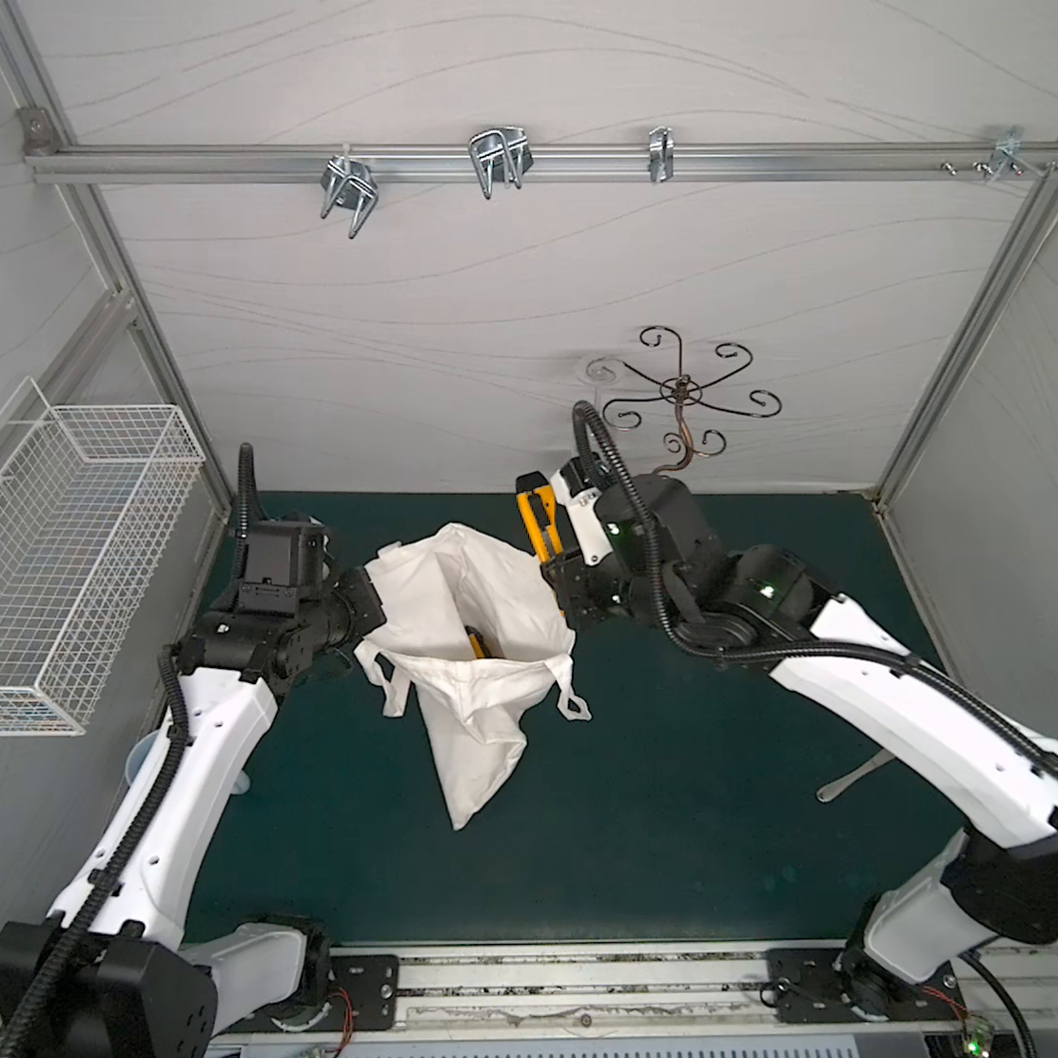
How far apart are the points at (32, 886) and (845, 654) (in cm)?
88.6
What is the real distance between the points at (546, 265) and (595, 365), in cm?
15.6
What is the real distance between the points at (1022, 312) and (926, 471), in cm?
30.5
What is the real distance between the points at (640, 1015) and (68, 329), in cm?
104.5
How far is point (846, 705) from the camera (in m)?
0.455
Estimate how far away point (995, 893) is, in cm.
44.6
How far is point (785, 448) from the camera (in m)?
1.202
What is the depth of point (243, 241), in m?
0.916
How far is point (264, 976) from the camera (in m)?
0.587
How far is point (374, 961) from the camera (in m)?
0.766
